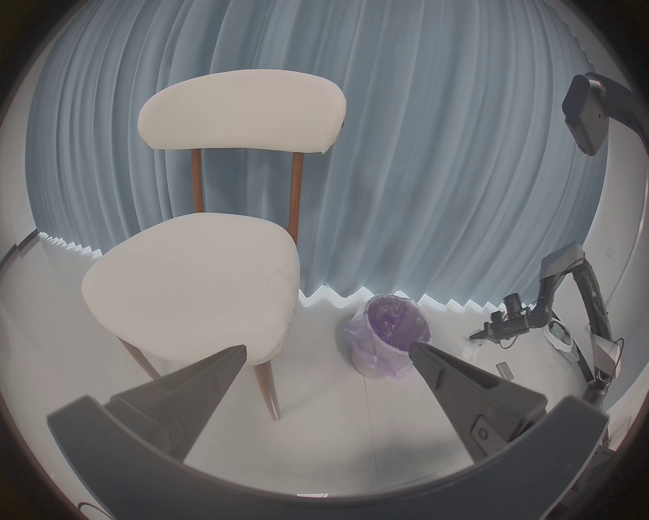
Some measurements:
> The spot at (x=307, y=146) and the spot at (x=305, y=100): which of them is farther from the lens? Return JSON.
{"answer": "spot at (x=307, y=146)"}
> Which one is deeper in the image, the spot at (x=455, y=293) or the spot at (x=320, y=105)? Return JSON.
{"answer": "spot at (x=455, y=293)"}
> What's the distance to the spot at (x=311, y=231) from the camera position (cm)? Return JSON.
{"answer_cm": 66.5}
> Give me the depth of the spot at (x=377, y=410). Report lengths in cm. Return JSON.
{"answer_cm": 49.6}
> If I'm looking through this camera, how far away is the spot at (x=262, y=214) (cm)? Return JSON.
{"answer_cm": 62.9}
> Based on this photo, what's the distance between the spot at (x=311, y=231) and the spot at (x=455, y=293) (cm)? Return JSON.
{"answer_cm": 91.2}
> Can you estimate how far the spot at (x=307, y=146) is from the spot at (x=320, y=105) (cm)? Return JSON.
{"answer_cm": 8.7}
